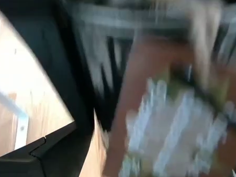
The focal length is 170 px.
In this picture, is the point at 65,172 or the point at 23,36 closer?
the point at 23,36

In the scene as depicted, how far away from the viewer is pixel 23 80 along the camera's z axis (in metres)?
0.331

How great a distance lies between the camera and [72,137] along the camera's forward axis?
0.272 feet

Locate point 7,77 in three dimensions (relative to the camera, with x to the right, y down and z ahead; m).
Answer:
(-0.199, -0.019, 0.330)

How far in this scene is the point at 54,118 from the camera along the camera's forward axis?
12.13 inches

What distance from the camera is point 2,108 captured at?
30.4 cm

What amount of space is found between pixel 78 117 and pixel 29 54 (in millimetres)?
335

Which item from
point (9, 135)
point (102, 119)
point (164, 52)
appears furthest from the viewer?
point (9, 135)

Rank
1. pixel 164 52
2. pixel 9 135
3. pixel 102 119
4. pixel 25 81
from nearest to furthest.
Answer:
pixel 164 52, pixel 102 119, pixel 9 135, pixel 25 81

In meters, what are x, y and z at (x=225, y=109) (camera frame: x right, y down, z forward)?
(0.037, 0.007, 0.054)

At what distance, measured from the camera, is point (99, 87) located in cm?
6.7

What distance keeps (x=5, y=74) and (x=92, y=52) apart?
33.6 cm

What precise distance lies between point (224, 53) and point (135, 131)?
42 mm

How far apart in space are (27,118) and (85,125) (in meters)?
0.263

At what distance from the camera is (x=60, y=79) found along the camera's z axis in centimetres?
6.4

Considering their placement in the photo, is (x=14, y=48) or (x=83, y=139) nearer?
(x=83, y=139)

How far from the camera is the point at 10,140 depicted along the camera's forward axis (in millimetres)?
284

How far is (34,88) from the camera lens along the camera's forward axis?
0.328 meters

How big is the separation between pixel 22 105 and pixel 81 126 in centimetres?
27.7

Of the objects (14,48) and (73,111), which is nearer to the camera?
(73,111)

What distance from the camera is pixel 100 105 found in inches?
2.82

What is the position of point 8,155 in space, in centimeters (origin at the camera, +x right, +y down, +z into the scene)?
(-4.0, 2.4, 6.5)

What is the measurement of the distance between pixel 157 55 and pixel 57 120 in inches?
11.29
